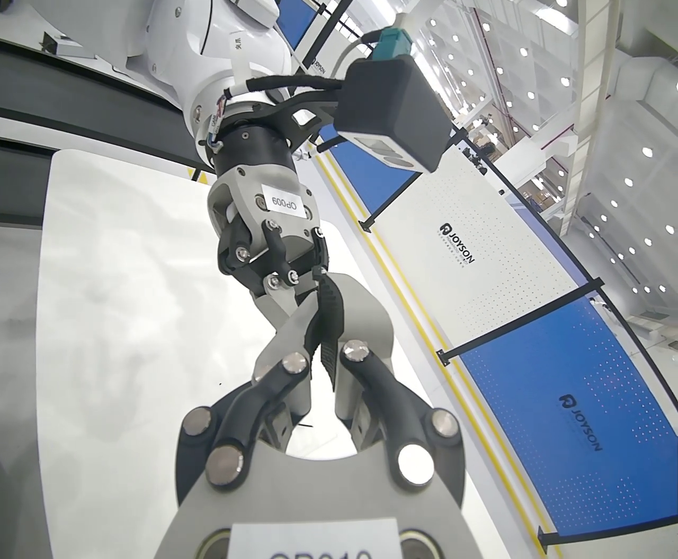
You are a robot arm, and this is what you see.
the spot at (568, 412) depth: 140.8 centimeters
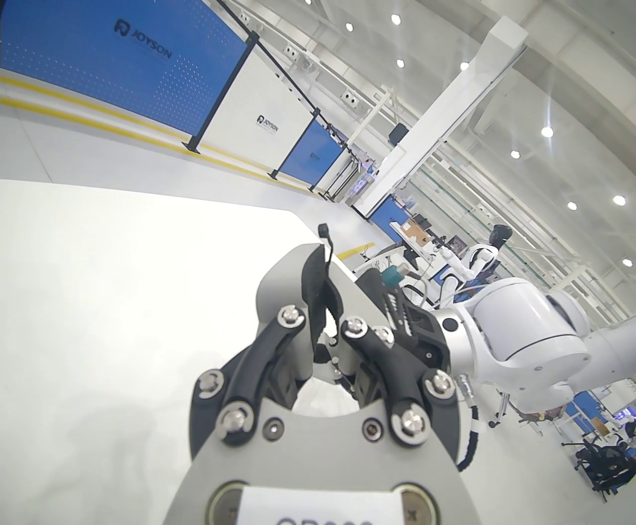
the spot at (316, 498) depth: 4.7 centimeters
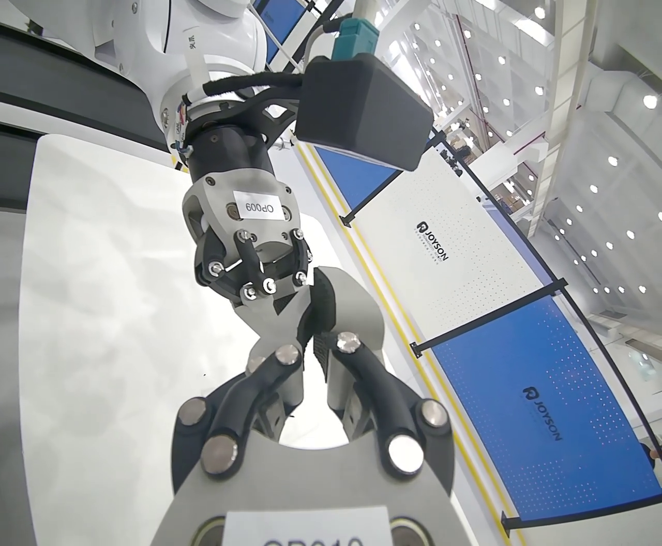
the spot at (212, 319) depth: 34.0 centimeters
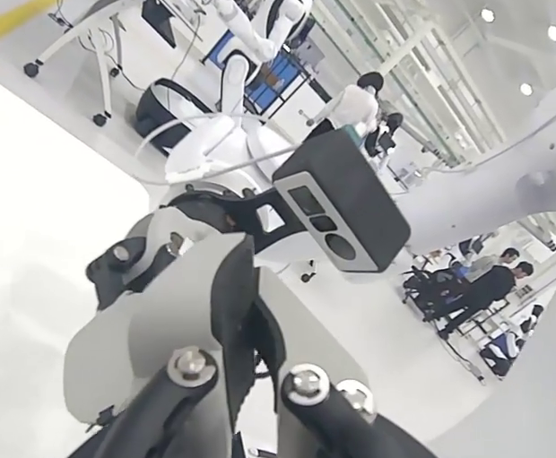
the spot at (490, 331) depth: 505.7 centimeters
